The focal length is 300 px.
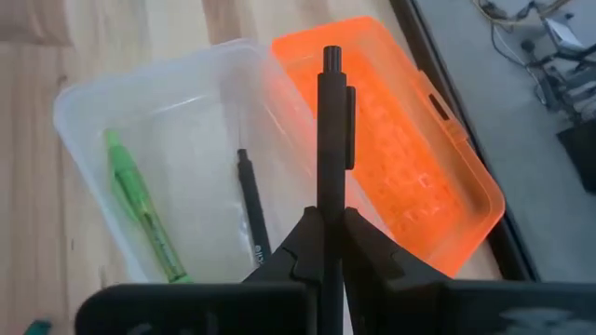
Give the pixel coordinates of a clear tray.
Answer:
[178,122]

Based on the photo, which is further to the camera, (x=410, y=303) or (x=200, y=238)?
(x=200, y=238)

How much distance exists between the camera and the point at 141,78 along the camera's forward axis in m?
0.208

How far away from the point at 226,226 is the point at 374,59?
20.7cm

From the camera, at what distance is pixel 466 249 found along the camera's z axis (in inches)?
9.14

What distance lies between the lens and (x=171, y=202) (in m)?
0.186

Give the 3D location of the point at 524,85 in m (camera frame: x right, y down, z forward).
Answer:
(1.684, -0.630, 2.228)

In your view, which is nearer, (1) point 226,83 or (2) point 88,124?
(2) point 88,124

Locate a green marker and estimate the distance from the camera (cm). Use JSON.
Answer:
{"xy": [141, 209], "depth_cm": 17.3}

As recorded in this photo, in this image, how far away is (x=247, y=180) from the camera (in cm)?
20.1

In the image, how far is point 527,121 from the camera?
2067 millimetres

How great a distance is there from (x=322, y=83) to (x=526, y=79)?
2.848 m

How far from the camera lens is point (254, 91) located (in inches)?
9.21

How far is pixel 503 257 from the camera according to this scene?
27.8 cm

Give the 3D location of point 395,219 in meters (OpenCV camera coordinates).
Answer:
(0.078, 0.040, 0.244)

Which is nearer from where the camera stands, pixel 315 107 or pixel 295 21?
pixel 315 107

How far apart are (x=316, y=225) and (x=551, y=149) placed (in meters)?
2.624

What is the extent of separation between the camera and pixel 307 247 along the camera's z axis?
0.244 feet

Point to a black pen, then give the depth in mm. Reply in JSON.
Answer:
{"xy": [252, 209], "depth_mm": 195}

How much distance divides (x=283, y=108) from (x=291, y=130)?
18mm
